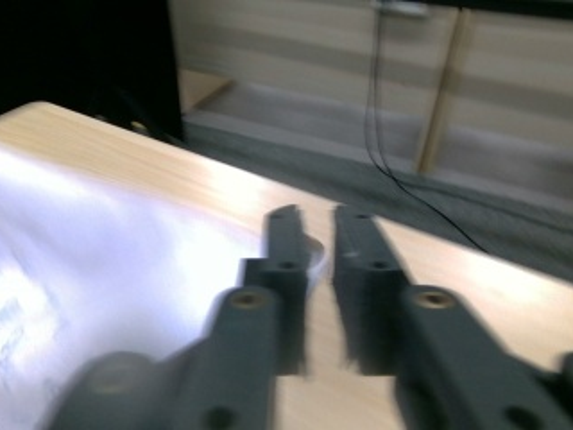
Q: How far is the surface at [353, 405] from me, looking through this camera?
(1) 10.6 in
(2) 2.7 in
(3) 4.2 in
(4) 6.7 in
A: 1
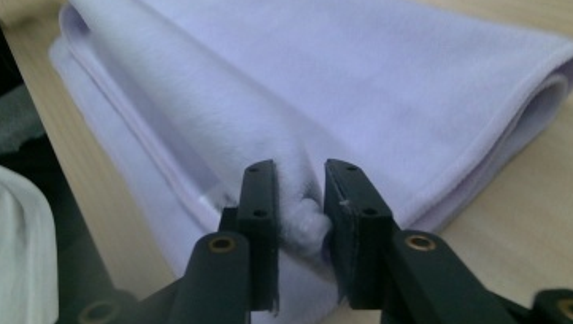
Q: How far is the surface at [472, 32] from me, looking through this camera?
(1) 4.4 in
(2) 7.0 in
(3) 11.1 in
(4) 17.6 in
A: 2
